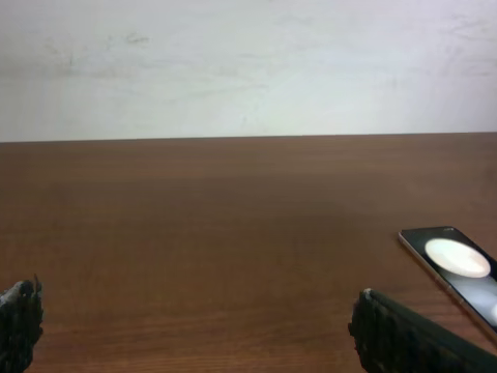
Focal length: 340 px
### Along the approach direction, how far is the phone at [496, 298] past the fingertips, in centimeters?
15.5 centimeters.

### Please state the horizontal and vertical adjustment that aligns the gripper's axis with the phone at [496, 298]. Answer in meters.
0.265 meters right, then 0.150 meters down.

